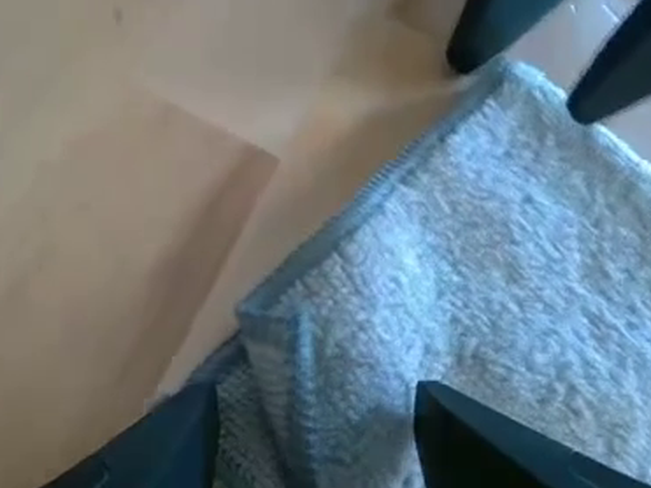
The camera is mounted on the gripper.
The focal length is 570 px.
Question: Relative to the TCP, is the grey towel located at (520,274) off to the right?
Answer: yes

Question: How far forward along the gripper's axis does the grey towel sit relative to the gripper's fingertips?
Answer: 1.5 in

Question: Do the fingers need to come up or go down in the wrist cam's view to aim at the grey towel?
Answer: up

